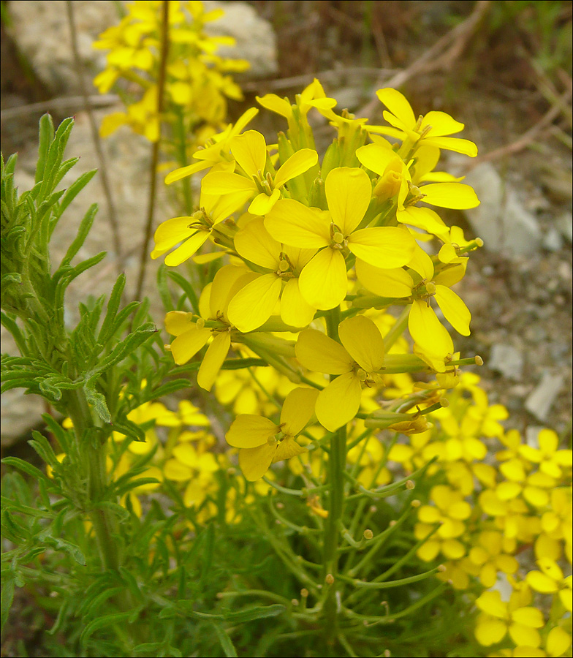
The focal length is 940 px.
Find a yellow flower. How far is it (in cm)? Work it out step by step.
Pixel: (336, 235)
Opposite edges: (275, 238), (405, 231)
Apparent size = √((405 - 275)² + (238 - 231)²) = 130 px
Real size ≈ 1.8 cm
Distance = focal length · real size / apparent size = 940 · 1.8 / 130 = 13.0 cm
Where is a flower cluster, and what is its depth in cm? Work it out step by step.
Pixel: (324, 264)
Opposite edges: (256, 477), (379, 91)
Apparent size = √((379 - 256)² + (477 - 91)²) = 405 px
Real size ≈ 6.0 cm
Distance = focal length · real size / apparent size = 940 · 6.0 / 405 = 13.9 cm
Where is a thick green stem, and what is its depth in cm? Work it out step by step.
Pixel: (95, 478)
Opposite edges: (77, 390), (112, 567)
Apparent size = √((112 - 77)² + (567 - 390)²) = 180 px
Real size ≈ 3.0 cm
Distance = focal length · real size / apparent size = 940 · 3.0 / 180 = 15.7 cm
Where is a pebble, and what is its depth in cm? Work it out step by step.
Pixel: (501, 215)
Opposite edges: (475, 167), (526, 256)
Apparent size = √((526 - 475)² + (256 - 167)²) = 103 px
Real size ≈ 3.4 cm
Distance = focal length · real size / apparent size = 940 · 3.4 / 103 = 31.0 cm
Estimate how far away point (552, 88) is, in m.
0.34
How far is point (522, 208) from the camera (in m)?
0.32
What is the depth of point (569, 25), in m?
0.36
